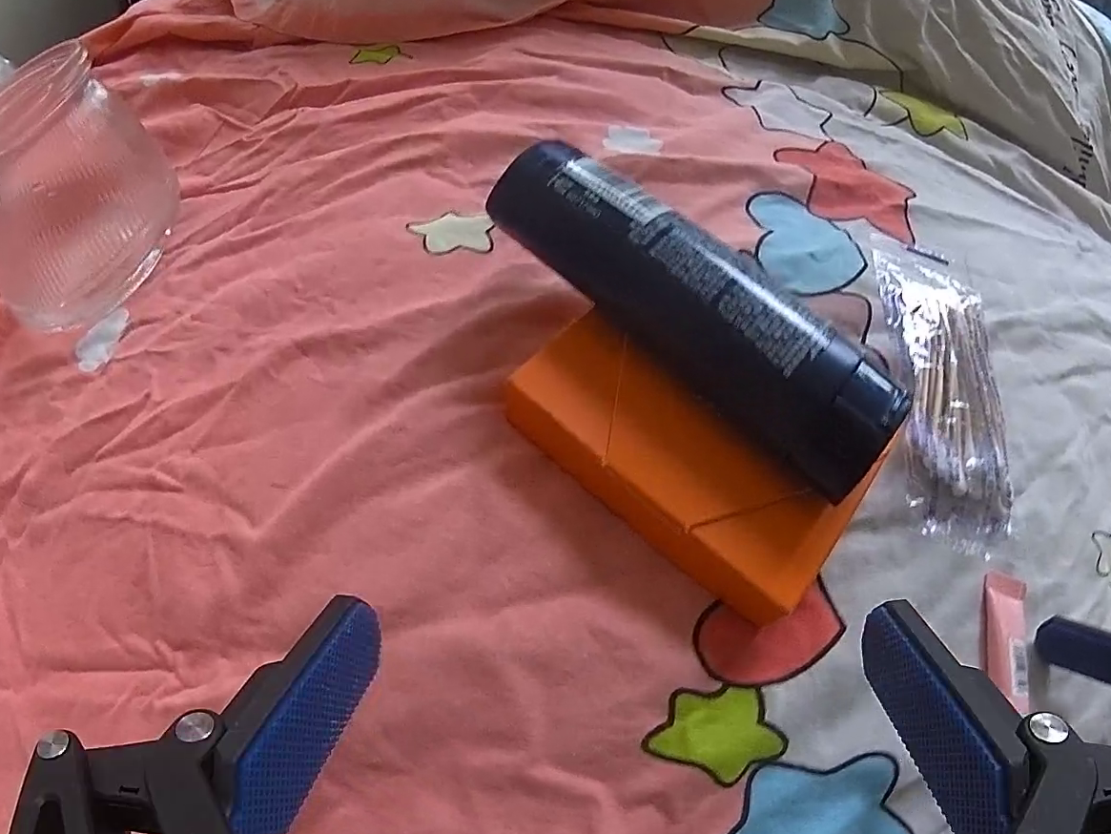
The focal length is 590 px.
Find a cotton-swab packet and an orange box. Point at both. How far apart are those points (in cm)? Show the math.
Cotton-swab packet: pixel (952, 392), depth ≈ 20.1 cm
Orange box: pixel (670, 488), depth ≈ 15.2 cm
Gap in the image plane ≈ 11.9 cm
Depth gap = 20.1 - 15.2 = 4.9 cm
Total distance = √(gap in the image plane² + depth gap²) = √(11.9² + 4.9²) = 12.9 cm
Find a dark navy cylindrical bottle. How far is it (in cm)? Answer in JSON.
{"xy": [699, 320], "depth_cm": 14.7}
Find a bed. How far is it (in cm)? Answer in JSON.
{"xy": [260, 374], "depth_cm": 16.7}
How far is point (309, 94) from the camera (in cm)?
23.4
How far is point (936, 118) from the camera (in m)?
0.32
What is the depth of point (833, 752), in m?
0.15
